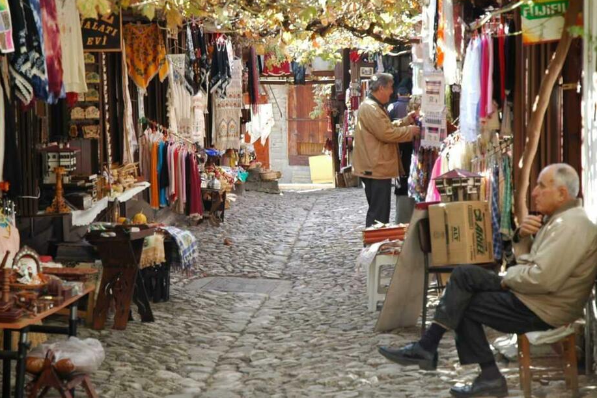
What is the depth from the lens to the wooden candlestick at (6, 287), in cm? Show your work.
Edge pixels: (6, 268), (5, 302)
Real size parallel to the image plane ≈ 23.1 cm
Size in the image = √((6 - 5)² + (302 - 268)²) = 34 px
Focal length ≈ 990 px
Depth = focal length · real size / size in the image = 990 · 23.1 / 34 = 672.6 cm
